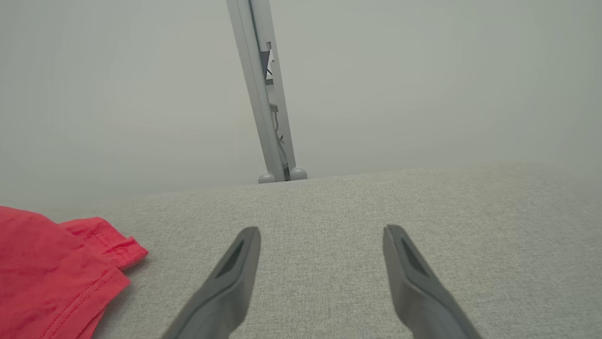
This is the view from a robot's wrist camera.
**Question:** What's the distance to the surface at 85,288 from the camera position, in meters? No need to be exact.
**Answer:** It's 0.22 m away.

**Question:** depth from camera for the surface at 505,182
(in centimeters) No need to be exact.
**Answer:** Estimated at 33 cm.

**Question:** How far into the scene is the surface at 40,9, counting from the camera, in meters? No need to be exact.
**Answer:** Roughly 0.59 m from the viewpoint.

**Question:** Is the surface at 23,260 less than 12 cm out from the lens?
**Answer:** nope

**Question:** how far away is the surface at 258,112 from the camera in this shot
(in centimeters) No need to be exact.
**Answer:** 66 cm or so.

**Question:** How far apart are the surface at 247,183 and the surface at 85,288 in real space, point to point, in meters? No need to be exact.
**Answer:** I get 0.52 m.

